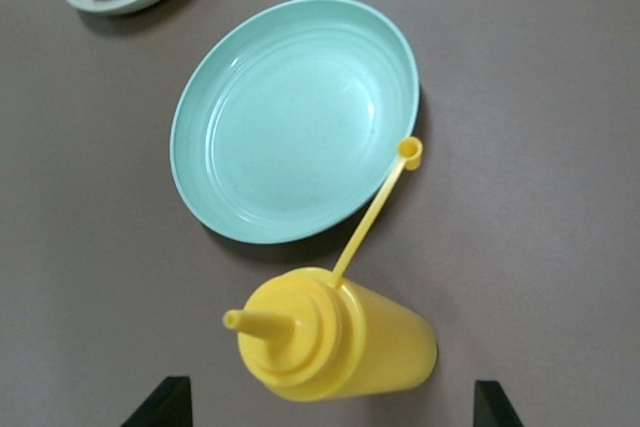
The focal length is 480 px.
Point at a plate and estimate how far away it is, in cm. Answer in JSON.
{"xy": [295, 112], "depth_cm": 37.3}
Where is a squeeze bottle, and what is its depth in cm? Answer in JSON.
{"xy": [320, 337], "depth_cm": 15.7}
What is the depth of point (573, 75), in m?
0.317
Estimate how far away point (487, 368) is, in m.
0.278
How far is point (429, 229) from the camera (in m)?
0.315
